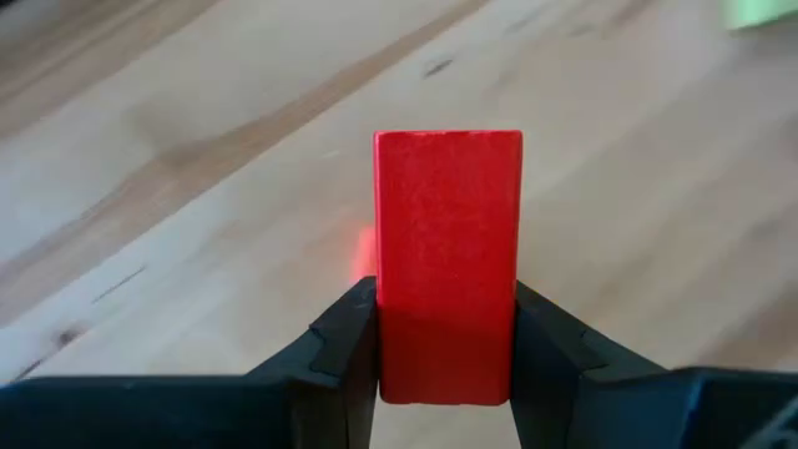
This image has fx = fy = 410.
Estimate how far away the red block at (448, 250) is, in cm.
8.6
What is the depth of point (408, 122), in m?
0.18
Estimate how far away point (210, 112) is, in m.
0.17
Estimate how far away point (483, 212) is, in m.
0.08
